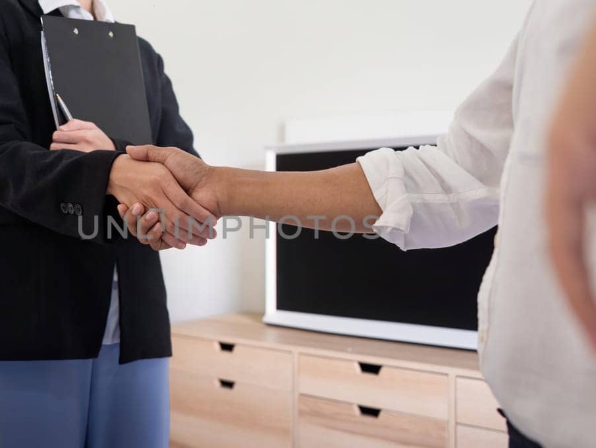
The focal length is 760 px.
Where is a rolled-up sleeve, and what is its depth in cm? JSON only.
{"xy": [448, 171], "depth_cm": 114.1}
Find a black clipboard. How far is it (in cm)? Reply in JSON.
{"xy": [97, 75], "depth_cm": 158.0}
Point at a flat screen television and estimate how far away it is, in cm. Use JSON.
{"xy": [369, 270], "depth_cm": 264.3}
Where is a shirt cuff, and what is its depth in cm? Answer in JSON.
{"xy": [388, 194], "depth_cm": 117.5}
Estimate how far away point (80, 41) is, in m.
1.558
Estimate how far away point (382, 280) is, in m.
2.614
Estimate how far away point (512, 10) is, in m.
2.641
